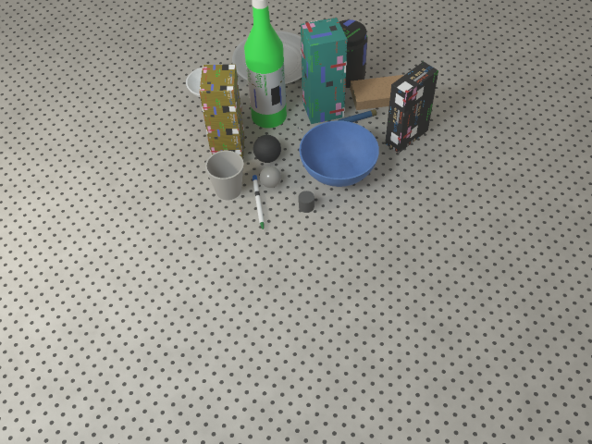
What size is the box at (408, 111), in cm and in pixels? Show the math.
True span ≈ 17.3 cm
Edges: (402, 149), (417, 66)
Span in the image = √((417 - 402)² + (149 - 66)²) = 84 px
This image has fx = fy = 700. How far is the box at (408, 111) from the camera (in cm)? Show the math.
Depth = focal length · true span / span in the image = 700 · 17.3 / 84 = 144.2 cm
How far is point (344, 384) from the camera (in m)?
1.141
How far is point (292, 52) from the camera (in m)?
1.633
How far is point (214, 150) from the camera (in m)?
1.406
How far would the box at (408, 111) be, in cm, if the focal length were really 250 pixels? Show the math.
Depth = focal length · true span / span in the image = 250 · 17.3 / 84 = 51.5 cm
